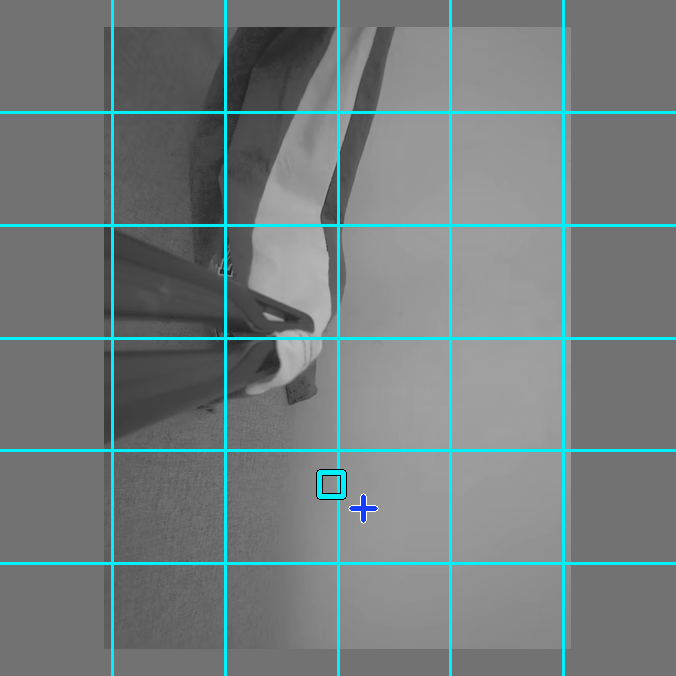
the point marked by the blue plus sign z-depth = 14 in
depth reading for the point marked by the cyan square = 15 in
